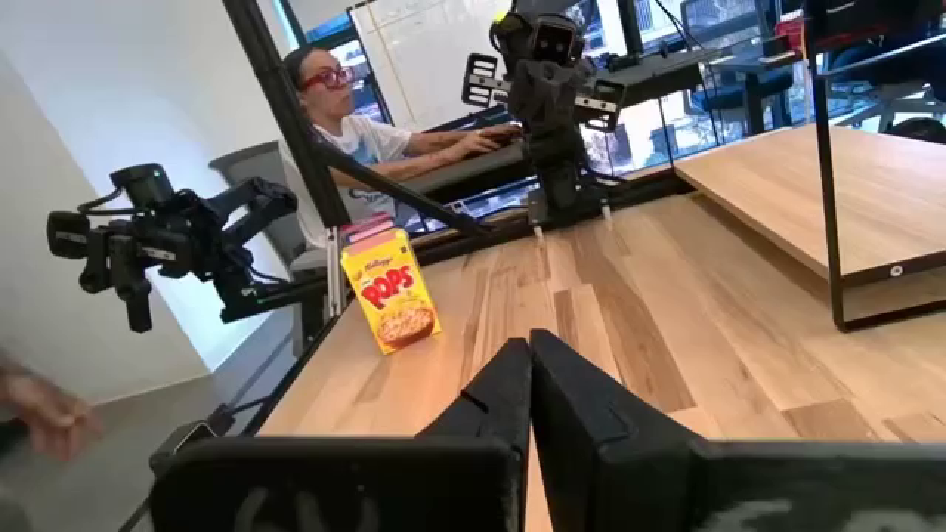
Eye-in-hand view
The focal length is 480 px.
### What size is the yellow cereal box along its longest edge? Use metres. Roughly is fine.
0.13m

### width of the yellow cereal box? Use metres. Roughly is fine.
0.07m

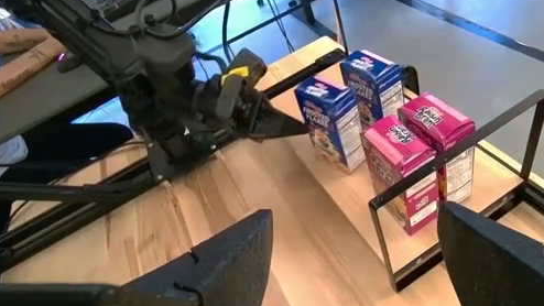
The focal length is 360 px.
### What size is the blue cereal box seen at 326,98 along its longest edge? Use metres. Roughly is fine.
0.13m

